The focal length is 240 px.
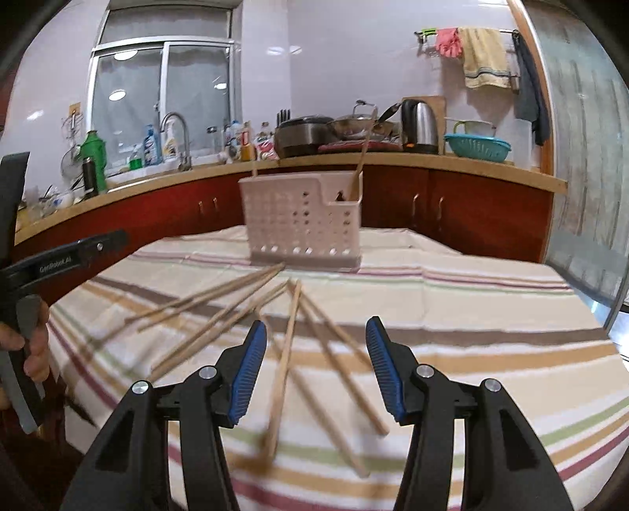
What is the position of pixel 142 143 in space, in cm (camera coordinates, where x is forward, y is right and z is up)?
(100.7, -101.8, 71.6)

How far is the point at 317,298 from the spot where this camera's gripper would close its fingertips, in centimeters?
17.4

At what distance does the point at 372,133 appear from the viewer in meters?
0.936

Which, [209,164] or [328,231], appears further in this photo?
[209,164]

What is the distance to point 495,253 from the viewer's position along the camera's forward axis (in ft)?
1.752

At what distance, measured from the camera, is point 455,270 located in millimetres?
346

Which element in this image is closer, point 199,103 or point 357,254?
point 357,254

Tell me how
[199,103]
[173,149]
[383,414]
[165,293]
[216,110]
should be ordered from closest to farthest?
1. [383,414]
2. [165,293]
3. [173,149]
4. [199,103]
5. [216,110]

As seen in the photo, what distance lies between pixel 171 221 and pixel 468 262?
3.066 feet

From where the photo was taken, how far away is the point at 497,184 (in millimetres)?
469

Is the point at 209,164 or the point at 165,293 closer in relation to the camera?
the point at 165,293

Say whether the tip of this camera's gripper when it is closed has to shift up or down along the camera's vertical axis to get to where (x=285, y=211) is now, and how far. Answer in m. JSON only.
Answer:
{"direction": "up", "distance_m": 0.114}

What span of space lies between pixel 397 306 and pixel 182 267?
0.383 meters

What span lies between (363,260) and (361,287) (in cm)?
9.0

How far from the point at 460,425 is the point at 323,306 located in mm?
202

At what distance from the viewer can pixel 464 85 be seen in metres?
0.757

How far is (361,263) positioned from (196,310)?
10.28 inches

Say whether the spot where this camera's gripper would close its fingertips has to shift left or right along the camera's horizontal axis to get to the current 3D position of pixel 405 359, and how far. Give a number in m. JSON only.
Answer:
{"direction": "right", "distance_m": 0.034}

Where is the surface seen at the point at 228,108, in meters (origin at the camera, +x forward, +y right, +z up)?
(1.430, -0.651, 1.163)

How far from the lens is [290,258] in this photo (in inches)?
14.80

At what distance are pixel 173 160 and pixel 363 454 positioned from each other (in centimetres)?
156.7

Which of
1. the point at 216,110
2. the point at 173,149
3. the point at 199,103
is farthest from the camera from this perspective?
the point at 216,110

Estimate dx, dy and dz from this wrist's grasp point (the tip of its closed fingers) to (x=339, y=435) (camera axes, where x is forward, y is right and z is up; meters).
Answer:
(0.008, 0.015, -0.082)

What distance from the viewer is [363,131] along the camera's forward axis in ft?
3.049

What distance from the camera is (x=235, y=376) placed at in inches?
3.01

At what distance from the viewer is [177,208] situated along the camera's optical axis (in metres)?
0.790

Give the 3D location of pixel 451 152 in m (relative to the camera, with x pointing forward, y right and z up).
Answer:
(0.898, 0.627, 0.520)
